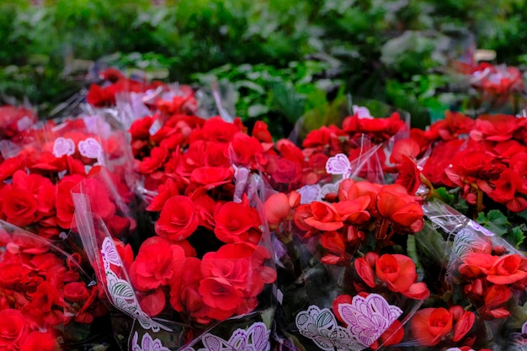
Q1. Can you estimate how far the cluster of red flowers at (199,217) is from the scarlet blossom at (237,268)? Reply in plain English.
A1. My estimate is 3.7 inches.

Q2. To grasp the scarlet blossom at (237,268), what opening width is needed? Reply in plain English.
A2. It measures about 2.7 inches.

